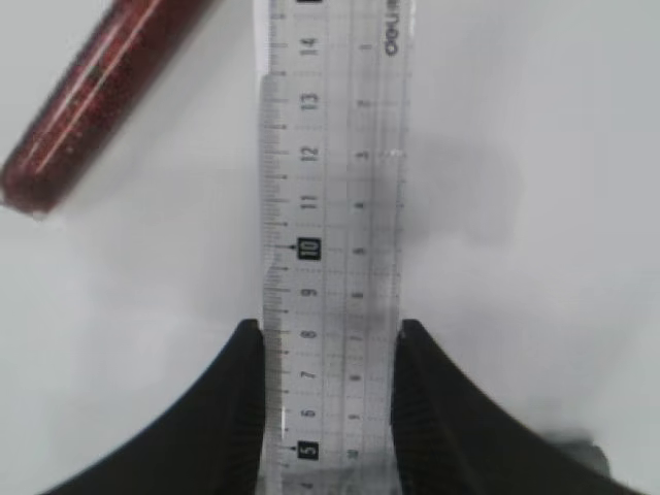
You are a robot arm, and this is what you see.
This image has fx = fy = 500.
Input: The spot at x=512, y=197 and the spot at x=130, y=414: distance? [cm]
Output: Approximately 12.4 centimetres.
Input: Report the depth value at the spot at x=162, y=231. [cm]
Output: Approximately 13.0 centimetres.
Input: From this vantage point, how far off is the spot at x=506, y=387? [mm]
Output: Approximately 140 millimetres.
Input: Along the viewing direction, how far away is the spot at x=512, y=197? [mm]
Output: Approximately 121 millimetres.
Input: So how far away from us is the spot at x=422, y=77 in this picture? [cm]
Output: Approximately 11.2 centimetres.
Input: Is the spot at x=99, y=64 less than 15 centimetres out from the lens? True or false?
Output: True.
